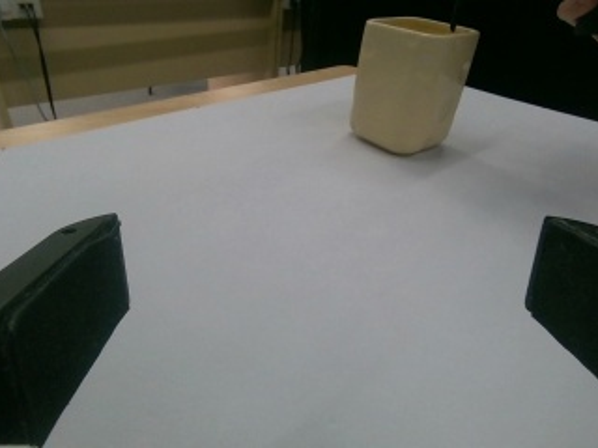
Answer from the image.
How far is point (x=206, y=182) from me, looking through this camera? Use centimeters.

Approximately 32.7 cm.

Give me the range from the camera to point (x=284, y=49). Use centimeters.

Approximately 190.6 cm.

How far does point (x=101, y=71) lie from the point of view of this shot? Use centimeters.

Approximately 146.4 cm.

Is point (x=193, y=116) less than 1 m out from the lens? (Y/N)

Y.

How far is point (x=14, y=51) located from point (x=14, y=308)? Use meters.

Approximately 1.578 m.

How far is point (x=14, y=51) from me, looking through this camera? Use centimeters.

Approximately 124.9 cm.

